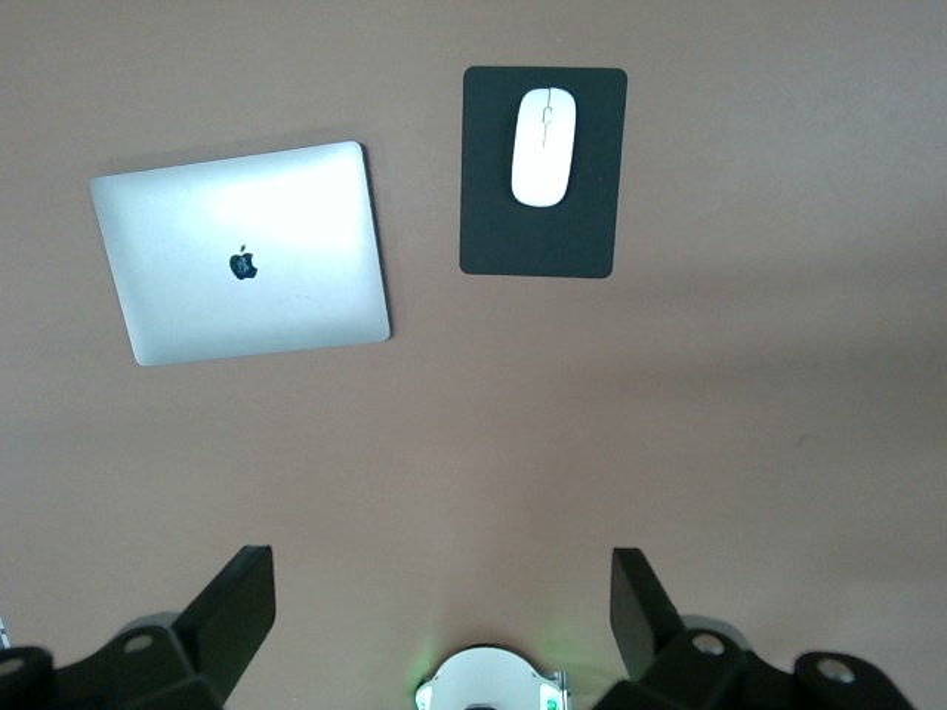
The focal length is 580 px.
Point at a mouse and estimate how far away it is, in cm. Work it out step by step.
Position in the image: (543, 141)
Edges: (537, 207), (549, 87)
Size in pixels = sqrt((549 - 537)**2 + (207 - 87)**2) = 121 px
Actual size ~ 11.4 cm
Depth = focal length * actual size / size in pixels = 580 * 11.4 / 121 = 54.6 cm
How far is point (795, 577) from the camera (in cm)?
69.1
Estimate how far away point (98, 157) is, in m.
0.61
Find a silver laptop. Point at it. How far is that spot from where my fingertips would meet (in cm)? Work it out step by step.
Where the fingertips would meet: at (442, 578), depth ~ 16.4 cm
Silver laptop: at (241, 255), depth ~ 62.3 cm
Ahead = object depth - fingertip depth = 62.3 - 16.4 = 45.9 cm
Right of the fingertips ~ -24.7 cm
Down from the fingertips ~ -17.8 cm
Total distance = sqrt(ahead**2 + right**2 + down**2) = sqrt(45.9**2 + (-24.7)**2 + (-17.8)**2) = 55.1 cm
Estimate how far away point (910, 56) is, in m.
0.55
